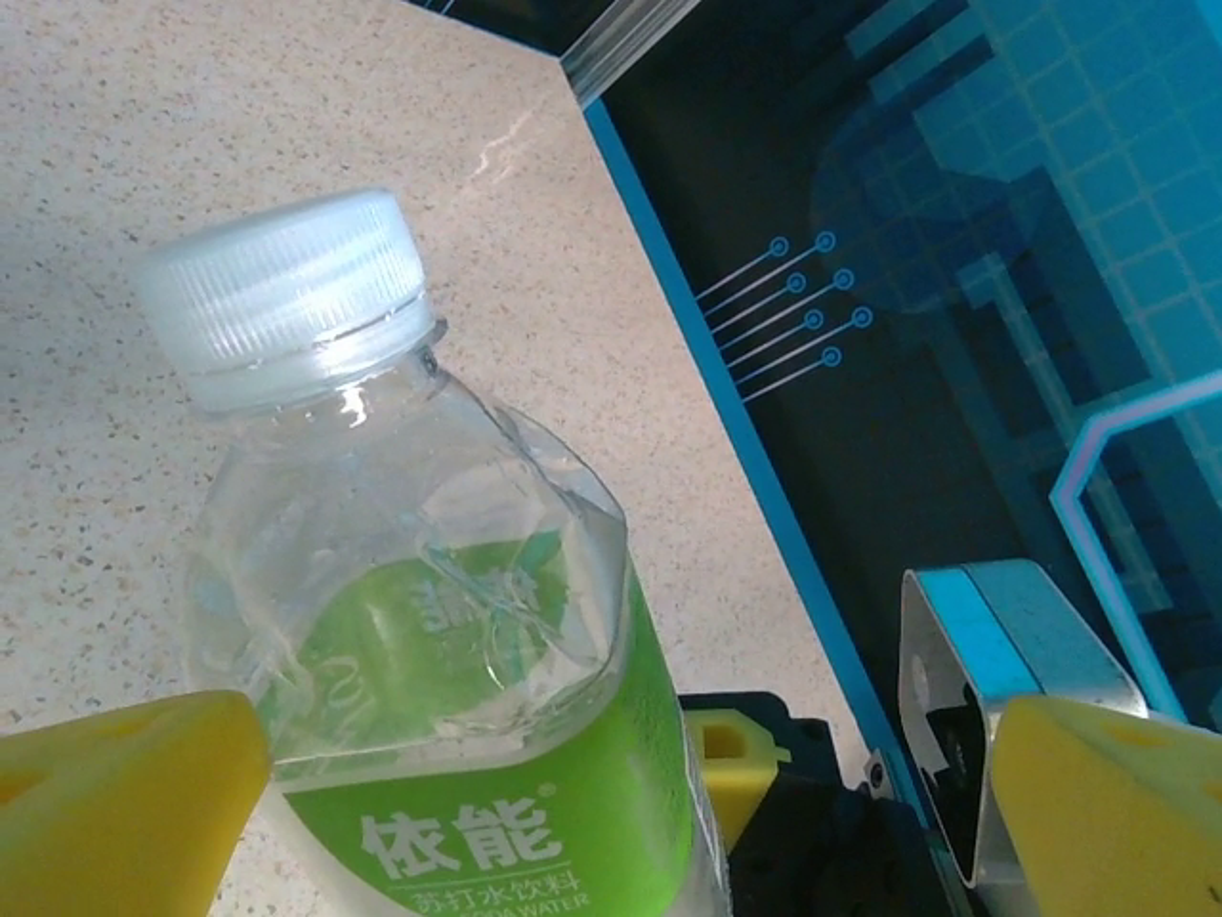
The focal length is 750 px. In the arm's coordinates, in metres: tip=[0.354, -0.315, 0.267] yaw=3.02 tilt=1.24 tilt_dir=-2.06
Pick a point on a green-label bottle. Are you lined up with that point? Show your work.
Green-label bottle: pixel (461, 650)
Spot straight below the gripper: (63, 867)
Gap right in the image ≈ -0.023 m, ignoring height (the point only appears right of the landing spot because of the viewpoint)
Gap up in the image ≈ 0.005 m
Image right, in the arm's axes = (cos(yaw), sin(yaw)) = (cos(3.02), sin(3.02)) = (-0.993, 0.121)
Image up, in the arm's axes = (-sin(yaw), cos(yaw)) = (-0.121, -0.993)
Move = gap right · image right + gap up · image up = -0.023 · (-0.993, 0.121) + 0.005 · (-0.121, -0.993) = (0.022, -0.008) m
Goal = tip + move = (0.354, -0.315) + (0.022, -0.008) = (0.376, -0.323) m
Length of the move = √(0.022² + (-0.008)²) = 0.023 m
Lined up (within 0.02 m)? 0.023 ≥ 0.02, so no
